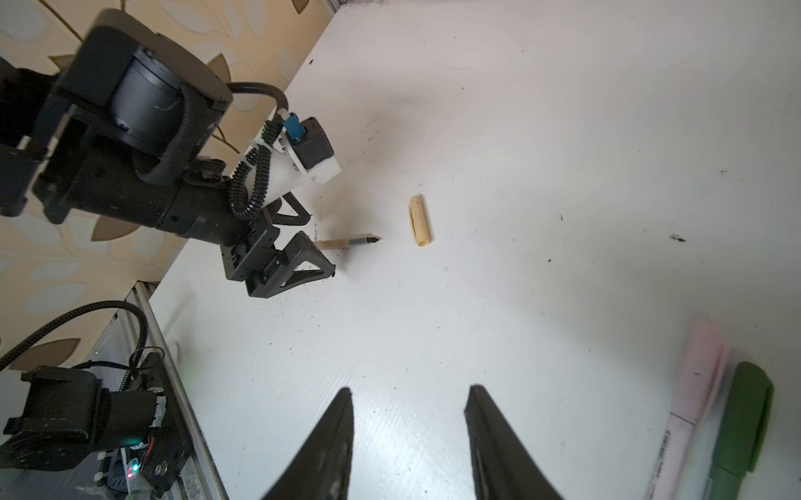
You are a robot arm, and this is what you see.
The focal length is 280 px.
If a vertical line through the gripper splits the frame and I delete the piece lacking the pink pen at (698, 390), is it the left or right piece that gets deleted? left
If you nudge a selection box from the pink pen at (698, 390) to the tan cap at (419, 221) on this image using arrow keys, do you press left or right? left
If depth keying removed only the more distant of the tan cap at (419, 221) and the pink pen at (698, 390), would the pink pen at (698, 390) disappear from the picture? no
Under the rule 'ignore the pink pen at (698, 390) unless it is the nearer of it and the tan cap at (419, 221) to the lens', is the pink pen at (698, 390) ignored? no
